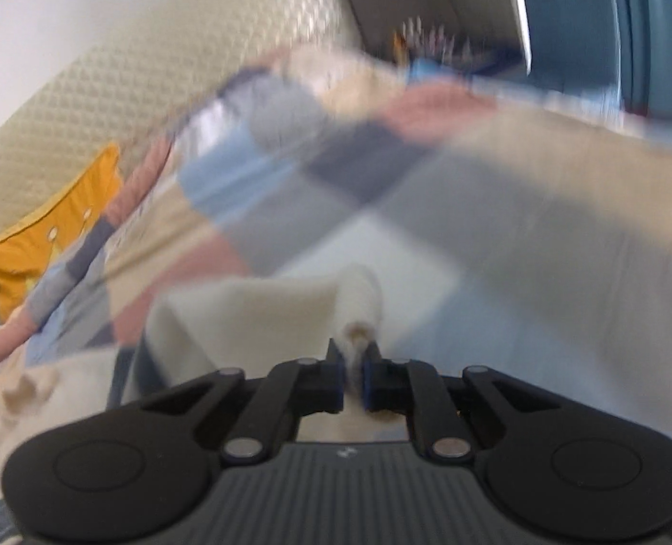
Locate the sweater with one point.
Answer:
(229,318)

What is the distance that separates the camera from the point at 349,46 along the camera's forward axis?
3.854ft

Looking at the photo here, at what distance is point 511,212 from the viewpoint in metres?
0.361

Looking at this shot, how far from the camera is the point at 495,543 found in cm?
3.5

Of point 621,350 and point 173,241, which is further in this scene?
point 173,241

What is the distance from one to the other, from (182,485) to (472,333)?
10.65 inches

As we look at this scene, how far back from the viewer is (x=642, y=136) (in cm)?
36.2

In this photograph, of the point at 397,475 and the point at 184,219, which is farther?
the point at 184,219

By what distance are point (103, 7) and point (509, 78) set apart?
1.490m

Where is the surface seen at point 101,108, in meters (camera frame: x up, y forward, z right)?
(0.536, 0.896, -0.792)

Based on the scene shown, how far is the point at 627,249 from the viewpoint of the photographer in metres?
0.256

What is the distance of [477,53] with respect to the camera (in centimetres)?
108.6

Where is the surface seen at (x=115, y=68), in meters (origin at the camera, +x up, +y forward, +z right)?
(0.664, 0.856, -0.742)

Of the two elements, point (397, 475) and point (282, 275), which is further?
point (282, 275)

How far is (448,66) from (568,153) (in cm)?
90.1

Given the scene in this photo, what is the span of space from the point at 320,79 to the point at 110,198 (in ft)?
2.260

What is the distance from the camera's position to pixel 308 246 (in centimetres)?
46.3

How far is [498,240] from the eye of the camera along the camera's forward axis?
34.0cm
